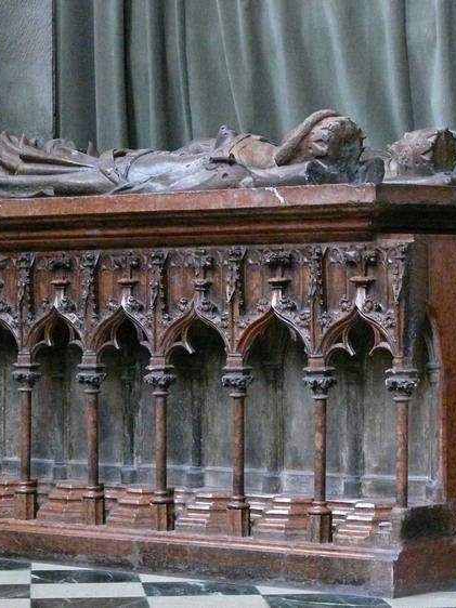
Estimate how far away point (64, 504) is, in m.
9.247
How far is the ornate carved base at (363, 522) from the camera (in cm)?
915.2
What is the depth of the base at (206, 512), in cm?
902.6
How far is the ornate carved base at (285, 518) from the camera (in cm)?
859.5
